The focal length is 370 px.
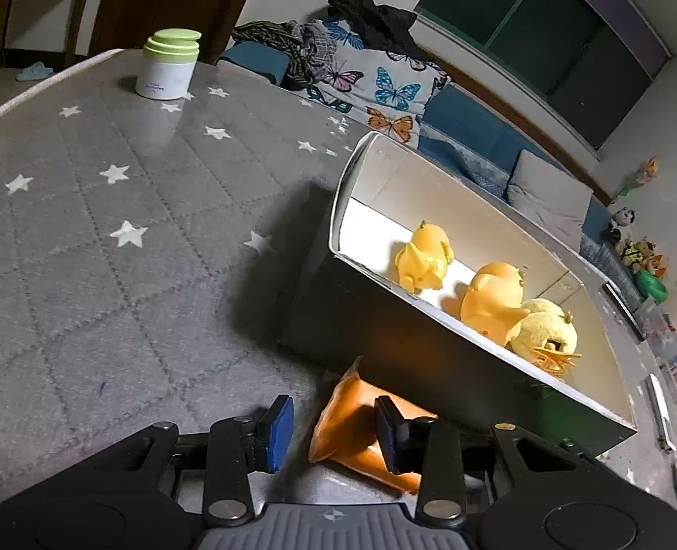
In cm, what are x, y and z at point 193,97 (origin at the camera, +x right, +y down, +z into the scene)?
(-16.4, -20.8, 36.4)

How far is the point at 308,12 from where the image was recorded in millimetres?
1486

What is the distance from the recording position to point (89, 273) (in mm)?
168

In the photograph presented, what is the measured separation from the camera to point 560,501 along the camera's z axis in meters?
0.052

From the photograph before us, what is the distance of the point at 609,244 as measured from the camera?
2.040 meters

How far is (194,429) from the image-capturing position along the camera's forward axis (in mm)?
143

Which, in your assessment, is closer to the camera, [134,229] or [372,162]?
[134,229]

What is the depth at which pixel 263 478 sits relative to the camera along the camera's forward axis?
14.1cm

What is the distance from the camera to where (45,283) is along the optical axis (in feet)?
0.490

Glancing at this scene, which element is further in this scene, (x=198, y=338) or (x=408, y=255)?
(x=408, y=255)

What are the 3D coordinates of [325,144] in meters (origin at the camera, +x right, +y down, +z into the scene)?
(-0.014, -0.153, 0.410)

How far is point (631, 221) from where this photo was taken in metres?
1.996

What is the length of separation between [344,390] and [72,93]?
39.5 centimetres

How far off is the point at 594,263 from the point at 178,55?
8.592 feet

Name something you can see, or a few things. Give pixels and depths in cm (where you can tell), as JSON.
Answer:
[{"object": "worktop", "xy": [86, 245], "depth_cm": 17.8}, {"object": "white box", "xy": [348, 186]}]

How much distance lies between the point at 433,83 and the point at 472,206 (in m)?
1.428

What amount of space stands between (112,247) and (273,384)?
12.4 cm

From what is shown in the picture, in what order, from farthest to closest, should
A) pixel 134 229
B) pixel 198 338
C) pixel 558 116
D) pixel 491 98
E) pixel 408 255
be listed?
1. pixel 558 116
2. pixel 491 98
3. pixel 408 255
4. pixel 134 229
5. pixel 198 338
